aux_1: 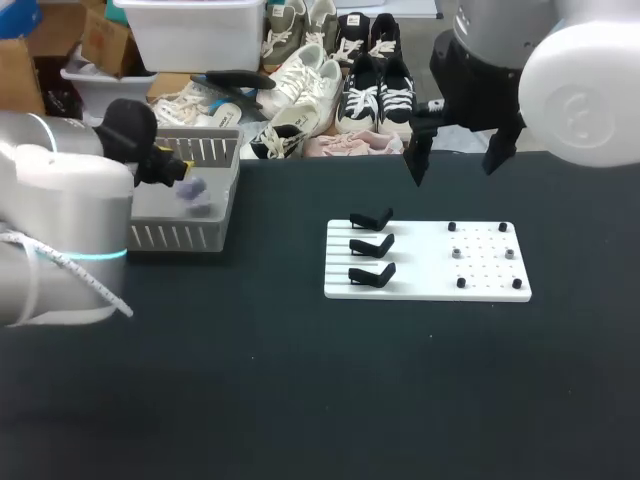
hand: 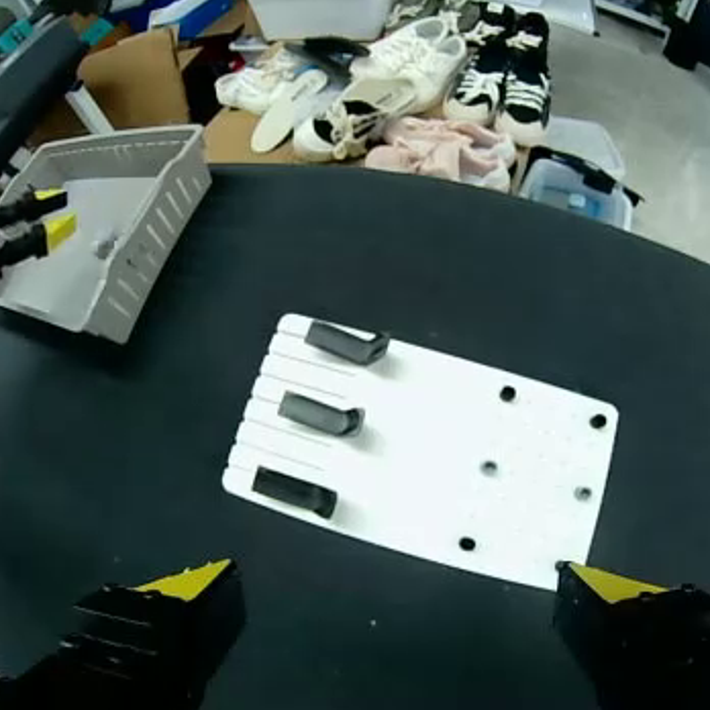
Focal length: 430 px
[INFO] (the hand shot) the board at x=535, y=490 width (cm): 16.0
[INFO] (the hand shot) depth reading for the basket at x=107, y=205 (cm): 42.0
